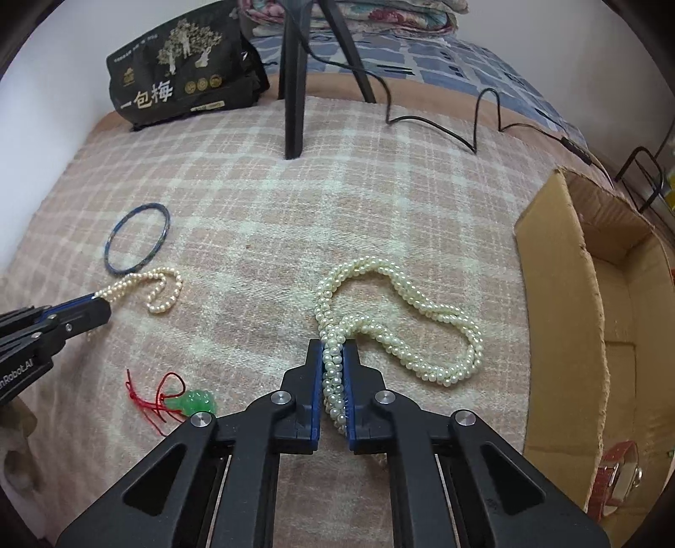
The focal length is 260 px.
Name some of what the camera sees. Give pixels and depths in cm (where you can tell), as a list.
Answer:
- black snack bag (181, 71)
- open cardboard box (561, 303)
- thick twisted white pearl necklace (426, 303)
- red watch (616, 476)
- bangle (136, 237)
- black tripod leg (294, 105): 17.6 cm

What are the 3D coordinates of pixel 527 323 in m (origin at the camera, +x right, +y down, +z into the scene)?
(0.118, 0.026, 0.124)

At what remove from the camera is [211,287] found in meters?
0.141

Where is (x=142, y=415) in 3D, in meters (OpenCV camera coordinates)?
(-0.110, 0.079, 0.105)

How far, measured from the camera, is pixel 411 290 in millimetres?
134

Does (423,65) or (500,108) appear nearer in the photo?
(500,108)

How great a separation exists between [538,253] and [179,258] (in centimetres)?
22.6

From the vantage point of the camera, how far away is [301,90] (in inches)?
6.70

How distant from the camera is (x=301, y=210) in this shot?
164 millimetres

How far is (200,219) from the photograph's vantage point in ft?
0.542

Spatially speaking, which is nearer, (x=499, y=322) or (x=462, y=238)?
(x=499, y=322)

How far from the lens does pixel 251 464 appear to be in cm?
5.0

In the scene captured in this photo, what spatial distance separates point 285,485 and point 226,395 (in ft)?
0.178

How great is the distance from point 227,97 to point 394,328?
0.993 ft

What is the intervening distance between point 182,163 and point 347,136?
157 mm

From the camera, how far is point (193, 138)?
22.1cm

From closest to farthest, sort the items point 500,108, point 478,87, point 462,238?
point 462,238 → point 500,108 → point 478,87

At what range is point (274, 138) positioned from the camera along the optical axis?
208 mm
